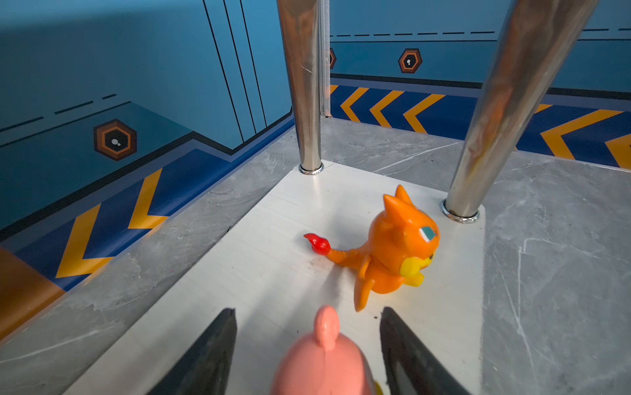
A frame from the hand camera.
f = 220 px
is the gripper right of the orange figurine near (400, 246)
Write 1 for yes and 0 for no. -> 0
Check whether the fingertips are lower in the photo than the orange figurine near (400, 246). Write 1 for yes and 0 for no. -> 1.
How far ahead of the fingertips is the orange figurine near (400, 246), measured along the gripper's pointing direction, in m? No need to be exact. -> I'd say 0.03m.
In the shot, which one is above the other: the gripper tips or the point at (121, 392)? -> The gripper tips appear above the point at (121, 392) in the shot.
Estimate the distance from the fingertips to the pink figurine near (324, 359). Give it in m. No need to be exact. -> The pink figurine near (324, 359) is 0.02m away.
